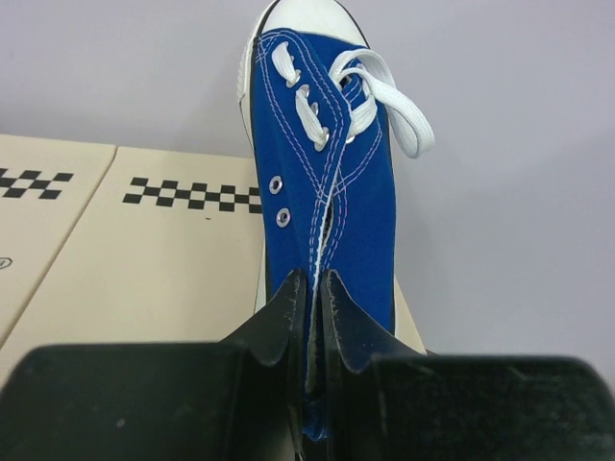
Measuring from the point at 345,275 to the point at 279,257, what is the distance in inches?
1.13

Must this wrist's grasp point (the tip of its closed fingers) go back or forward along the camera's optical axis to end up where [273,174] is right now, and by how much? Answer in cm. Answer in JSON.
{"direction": "forward", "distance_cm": 2.3}

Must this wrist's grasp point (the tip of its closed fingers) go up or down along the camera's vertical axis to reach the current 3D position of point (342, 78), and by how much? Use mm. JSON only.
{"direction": "up", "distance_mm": 91}

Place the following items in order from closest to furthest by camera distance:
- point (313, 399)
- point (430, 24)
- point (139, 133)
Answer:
1. point (313, 399)
2. point (430, 24)
3. point (139, 133)

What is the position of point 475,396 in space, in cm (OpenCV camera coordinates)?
(1.4, 1.4, 3.1)

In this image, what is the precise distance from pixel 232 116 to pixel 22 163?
17.8 cm

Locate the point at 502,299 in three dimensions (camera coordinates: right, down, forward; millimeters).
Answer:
(272, 98, 535)

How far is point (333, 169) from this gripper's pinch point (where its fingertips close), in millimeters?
45

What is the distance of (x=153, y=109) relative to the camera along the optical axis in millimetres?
348

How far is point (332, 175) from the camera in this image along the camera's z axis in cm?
15.1

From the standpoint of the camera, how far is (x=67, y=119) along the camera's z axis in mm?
352

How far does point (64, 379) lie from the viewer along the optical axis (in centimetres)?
3.3

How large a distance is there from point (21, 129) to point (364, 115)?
35.6 cm

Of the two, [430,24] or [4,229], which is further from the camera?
[430,24]

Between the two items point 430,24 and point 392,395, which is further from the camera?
point 430,24

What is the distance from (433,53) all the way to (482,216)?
203 millimetres

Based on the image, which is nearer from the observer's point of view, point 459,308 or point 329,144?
point 329,144

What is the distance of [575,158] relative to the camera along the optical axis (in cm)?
39.4

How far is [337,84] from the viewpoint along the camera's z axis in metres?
0.17

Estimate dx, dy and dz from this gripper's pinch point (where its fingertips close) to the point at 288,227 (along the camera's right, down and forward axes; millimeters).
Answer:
(-11, -21, 10)

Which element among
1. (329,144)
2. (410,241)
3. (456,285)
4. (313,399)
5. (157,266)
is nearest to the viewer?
(313,399)

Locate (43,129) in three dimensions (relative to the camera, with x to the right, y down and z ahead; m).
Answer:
(-0.258, -0.098, 0.357)

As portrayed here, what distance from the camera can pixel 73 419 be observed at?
31 millimetres

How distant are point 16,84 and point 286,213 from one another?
0.33m

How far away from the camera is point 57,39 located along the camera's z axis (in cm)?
31.1

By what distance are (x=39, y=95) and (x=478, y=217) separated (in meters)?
0.47

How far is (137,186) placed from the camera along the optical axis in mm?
309
